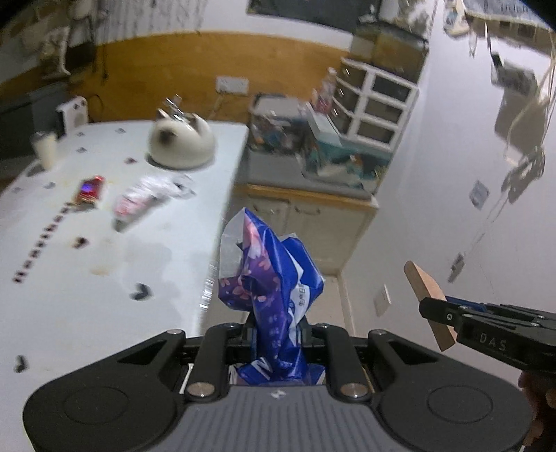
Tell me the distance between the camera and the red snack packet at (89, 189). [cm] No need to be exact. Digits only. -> 42
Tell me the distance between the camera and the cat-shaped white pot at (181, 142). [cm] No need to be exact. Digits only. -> 49
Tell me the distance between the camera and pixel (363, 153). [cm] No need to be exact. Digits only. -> 90
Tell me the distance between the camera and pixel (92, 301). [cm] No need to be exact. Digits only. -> 29
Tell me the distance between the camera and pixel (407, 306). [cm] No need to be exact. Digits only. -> 75
